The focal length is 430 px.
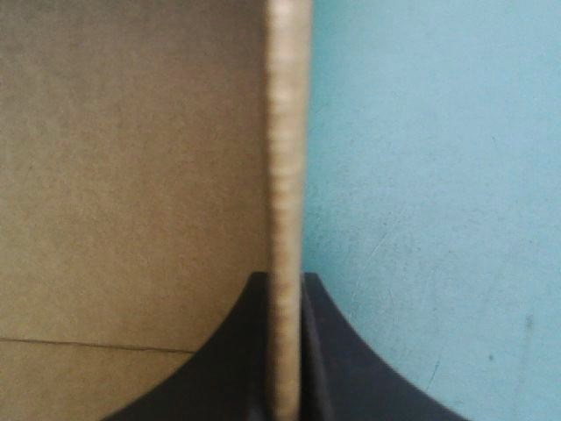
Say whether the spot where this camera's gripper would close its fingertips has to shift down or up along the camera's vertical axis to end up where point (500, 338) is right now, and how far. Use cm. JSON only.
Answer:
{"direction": "down", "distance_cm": 7.3}

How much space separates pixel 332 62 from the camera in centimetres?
42.0

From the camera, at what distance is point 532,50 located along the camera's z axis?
1.294 ft

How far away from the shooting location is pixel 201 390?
0.218 ft

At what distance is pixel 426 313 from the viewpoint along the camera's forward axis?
0.32m

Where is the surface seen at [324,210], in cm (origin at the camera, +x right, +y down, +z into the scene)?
(3.8, 1.7, 36.5)

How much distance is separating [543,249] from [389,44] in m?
0.23

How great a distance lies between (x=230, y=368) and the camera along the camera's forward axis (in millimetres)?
74

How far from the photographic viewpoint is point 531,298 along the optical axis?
31.7 cm

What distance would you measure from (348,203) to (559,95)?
8.03 inches

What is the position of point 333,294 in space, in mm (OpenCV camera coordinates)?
(42, 81, 338)

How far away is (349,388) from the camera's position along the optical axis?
0.224 ft

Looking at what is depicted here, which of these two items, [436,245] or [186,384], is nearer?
[186,384]

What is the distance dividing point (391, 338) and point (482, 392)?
0.221 feet

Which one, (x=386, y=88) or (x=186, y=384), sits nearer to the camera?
(x=186, y=384)

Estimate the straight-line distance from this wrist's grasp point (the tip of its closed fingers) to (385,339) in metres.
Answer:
0.23

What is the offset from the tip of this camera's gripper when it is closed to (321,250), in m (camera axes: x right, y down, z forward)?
(0.033, 0.017, 0.230)

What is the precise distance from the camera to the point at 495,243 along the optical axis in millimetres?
335

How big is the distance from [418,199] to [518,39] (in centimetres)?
18.5

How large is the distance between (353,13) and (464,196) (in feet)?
0.71

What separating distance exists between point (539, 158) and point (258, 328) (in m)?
0.35

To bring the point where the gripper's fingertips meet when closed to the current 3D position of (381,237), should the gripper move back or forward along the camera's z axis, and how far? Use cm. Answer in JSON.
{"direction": "forward", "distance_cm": 22.7}

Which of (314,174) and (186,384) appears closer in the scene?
(186,384)

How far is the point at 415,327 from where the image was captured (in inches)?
12.62

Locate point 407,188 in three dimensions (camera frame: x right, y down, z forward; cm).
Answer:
(10.6, -0.2, 36.1)
